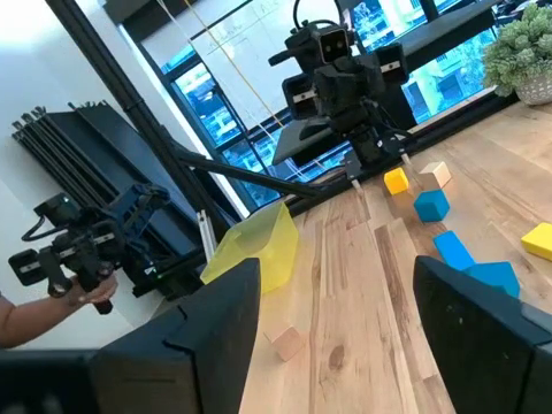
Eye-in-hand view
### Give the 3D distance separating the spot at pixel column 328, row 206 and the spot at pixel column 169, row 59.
131.1 in

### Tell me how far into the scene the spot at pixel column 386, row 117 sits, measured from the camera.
28.0 in

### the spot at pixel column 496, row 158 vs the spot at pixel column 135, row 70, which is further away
The spot at pixel column 135, row 70

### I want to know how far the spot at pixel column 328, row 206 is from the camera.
28.7 in

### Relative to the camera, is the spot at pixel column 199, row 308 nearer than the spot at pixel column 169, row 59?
Yep

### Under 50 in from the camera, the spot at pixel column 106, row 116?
Nope

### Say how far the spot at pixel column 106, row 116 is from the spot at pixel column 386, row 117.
120.7 in

